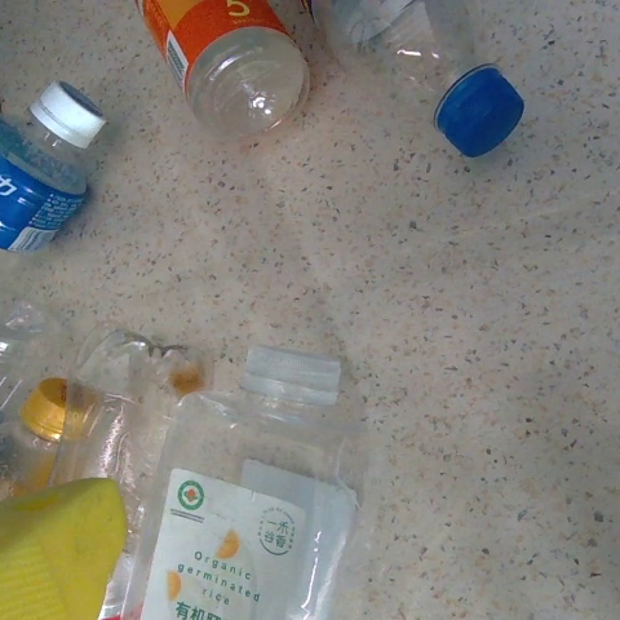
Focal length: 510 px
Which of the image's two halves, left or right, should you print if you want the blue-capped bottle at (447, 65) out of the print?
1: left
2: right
1: left
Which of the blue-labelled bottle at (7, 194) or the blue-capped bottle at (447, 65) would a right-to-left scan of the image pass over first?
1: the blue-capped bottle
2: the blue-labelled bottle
1: the blue-capped bottle
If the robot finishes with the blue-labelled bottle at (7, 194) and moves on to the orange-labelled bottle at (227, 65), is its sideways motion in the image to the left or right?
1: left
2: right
2: right
